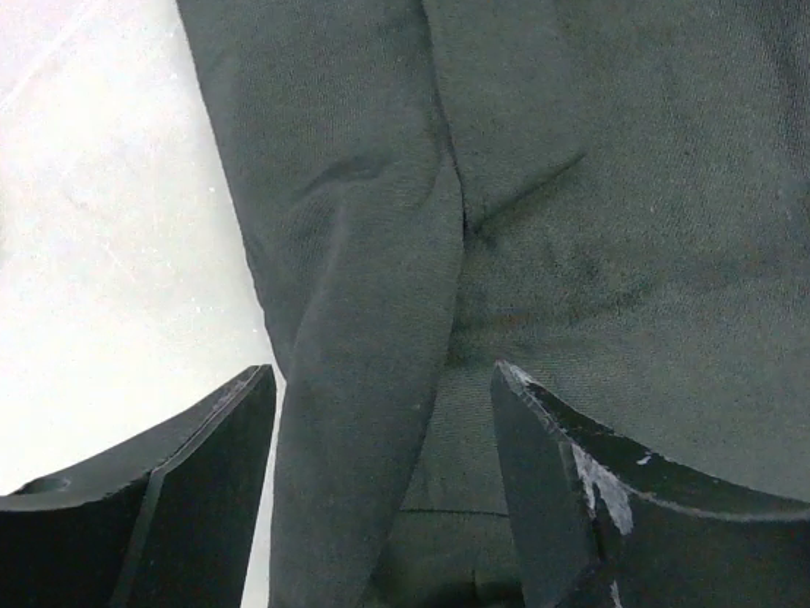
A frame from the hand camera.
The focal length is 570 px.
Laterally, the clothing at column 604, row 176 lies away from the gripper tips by 2.8in right.
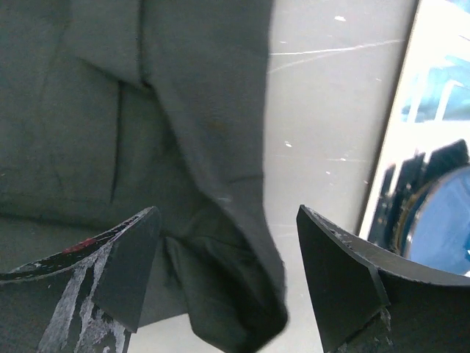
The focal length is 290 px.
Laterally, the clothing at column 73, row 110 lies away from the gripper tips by 3.9in left.
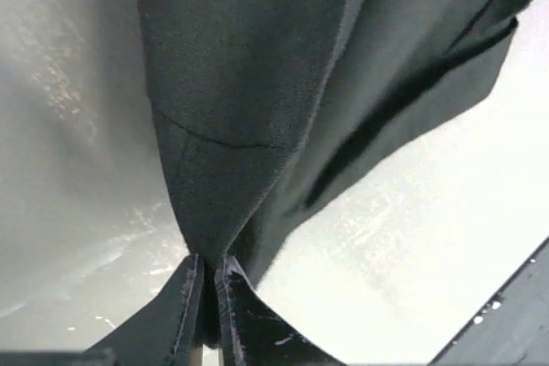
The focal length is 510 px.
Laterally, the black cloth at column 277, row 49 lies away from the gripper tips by 0.8in right.
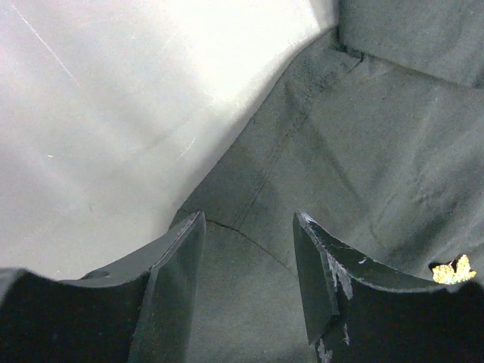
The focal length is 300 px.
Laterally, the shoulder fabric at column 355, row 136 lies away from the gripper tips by 2.5in right.
